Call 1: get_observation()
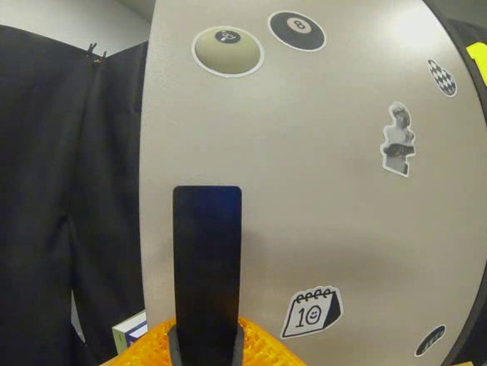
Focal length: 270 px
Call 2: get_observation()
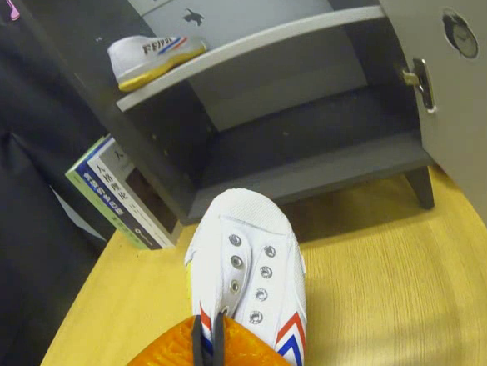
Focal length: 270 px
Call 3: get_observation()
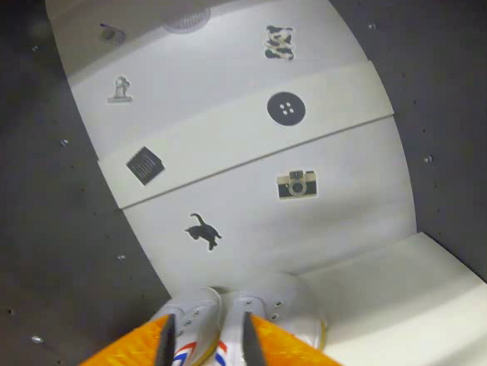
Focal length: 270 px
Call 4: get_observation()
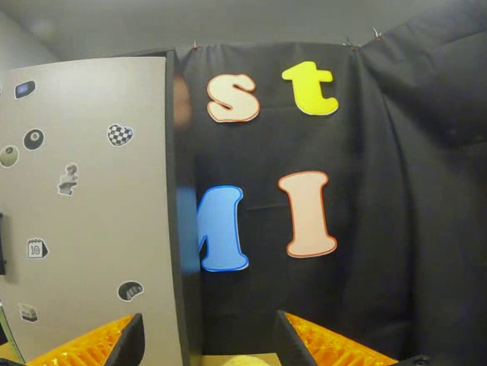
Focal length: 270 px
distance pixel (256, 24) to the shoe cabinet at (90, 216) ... 45.3 inches
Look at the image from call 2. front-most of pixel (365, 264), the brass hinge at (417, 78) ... the brass hinge at (417, 78)
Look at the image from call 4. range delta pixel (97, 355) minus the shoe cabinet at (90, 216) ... -10.8 inches
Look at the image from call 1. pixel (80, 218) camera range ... 32.8 inches
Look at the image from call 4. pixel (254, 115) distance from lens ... 33.5 inches
